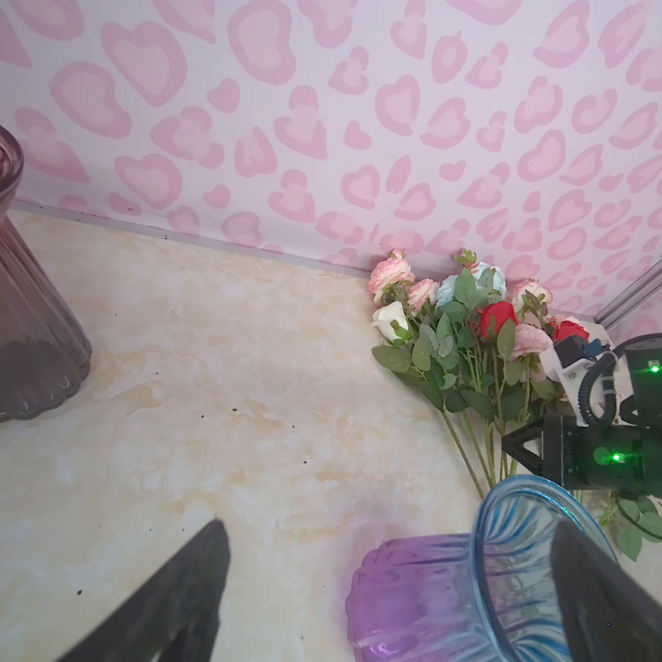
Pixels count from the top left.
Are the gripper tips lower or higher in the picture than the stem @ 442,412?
In the picture, the gripper tips appear lower than the stem @ 442,412.
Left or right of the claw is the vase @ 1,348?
The vase @ 1,348? left.
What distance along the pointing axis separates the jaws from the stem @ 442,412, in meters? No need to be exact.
About 0.32 m, forward only.
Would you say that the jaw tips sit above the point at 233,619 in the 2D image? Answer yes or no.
Yes.
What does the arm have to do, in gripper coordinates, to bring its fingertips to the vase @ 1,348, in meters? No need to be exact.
The TCP reaches the vase @ 1,348 after a tool-frame translation of 0.28 m left, 0.05 m down and 0.18 m forward.
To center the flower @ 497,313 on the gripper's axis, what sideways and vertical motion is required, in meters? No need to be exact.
Move the gripper 0.16 m right and 0.12 m down.
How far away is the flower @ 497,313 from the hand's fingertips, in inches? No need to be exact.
Something like 18 in.
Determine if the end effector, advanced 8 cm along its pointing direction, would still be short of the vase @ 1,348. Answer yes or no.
yes
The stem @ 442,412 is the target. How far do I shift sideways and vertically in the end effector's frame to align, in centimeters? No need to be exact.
The alignment correction needed for the stem @ 442,412 in the gripper frame is 8 cm right and 21 cm down.
